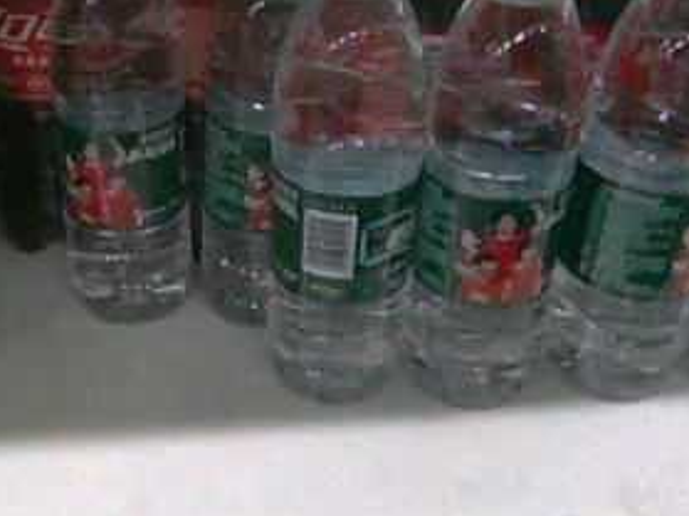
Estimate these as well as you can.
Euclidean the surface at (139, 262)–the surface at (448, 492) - 7.2 inches
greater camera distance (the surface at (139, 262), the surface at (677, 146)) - The surface at (139, 262)
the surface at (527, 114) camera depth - 15.4 inches
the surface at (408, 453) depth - 17.5 inches
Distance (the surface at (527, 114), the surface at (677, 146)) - 2.6 inches
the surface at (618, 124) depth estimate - 16.3 inches
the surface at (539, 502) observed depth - 16.8 inches
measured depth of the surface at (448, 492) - 16.8 inches
